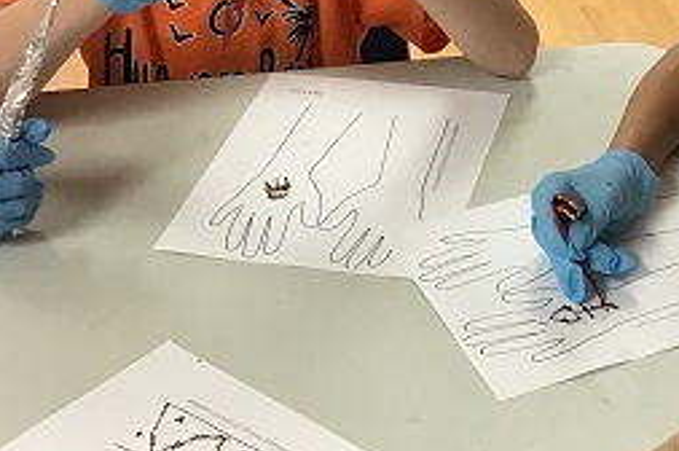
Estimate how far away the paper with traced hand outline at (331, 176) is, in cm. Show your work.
Edge pixels: (156, 247), (507, 97)
Actual span ≈ 32.2 cm
Span in the image = √((507 − 156)² + (247 − 97)²) = 382 px
Focal length ≈ 1460 px
Distance = focal length × actual span / span in the image = 1460 × 32.2 / 382 = 123.1 cm
